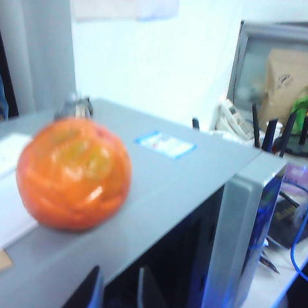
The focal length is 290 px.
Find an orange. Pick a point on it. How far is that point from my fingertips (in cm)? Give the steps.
Where the fingertips would meet: at (121, 271), depth: about 9.5 cm
Orange: at (74, 173), depth: about 17.4 cm
Forward = object depth - fingertip depth = 17.4 - 9.5 = 7.9 cm
Right of the fingertips: about -3.6 cm
Down from the fingertips: about -2.7 cm
Total distance = sqrt(forward^2 + right^2 + down^2) = sqrt(7.9^2 + (-3.6)^2 + (-2.7)^2) = 9.1 cm
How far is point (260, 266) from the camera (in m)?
0.522
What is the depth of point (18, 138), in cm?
31.9
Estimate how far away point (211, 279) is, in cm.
35.6
